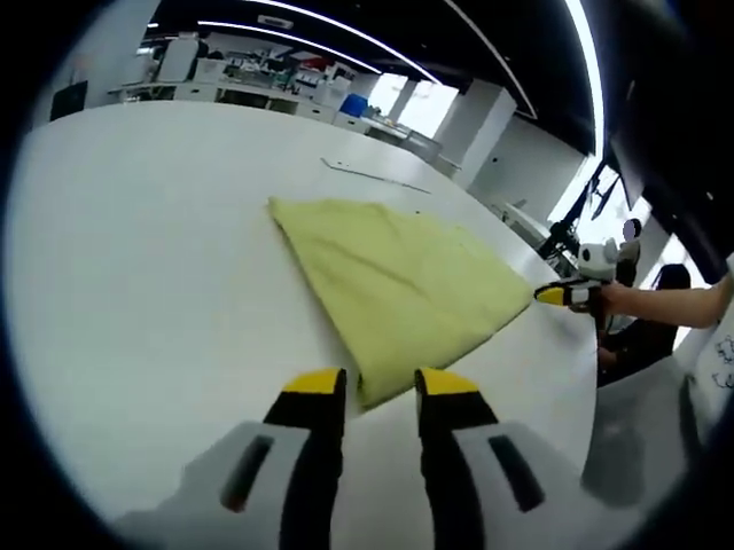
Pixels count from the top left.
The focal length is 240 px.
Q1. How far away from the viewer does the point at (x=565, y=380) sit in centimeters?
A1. approx. 22.1 centimetres

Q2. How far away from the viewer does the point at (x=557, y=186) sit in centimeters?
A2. approx. 371.4 centimetres

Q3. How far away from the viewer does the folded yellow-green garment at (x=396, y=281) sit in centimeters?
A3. approx. 21.7 centimetres

